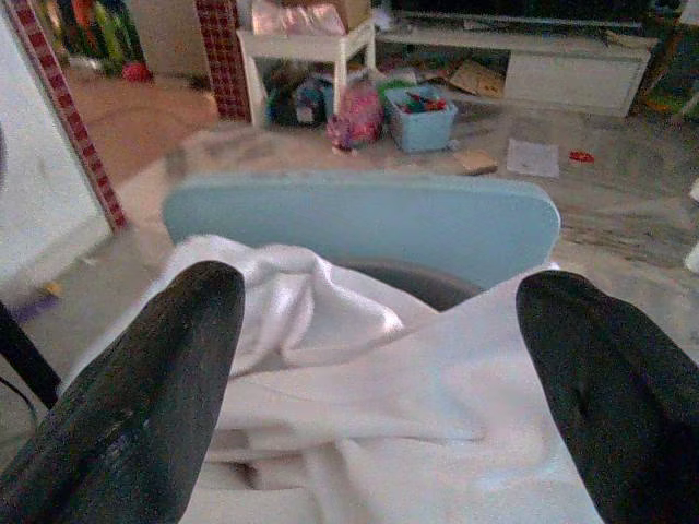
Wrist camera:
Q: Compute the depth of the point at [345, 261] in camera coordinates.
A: 38.3 centimetres
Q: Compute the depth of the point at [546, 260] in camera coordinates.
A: 38.9 centimetres
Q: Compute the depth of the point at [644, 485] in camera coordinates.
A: 6.3 centimetres
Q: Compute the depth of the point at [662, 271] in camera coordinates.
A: 116.2 centimetres
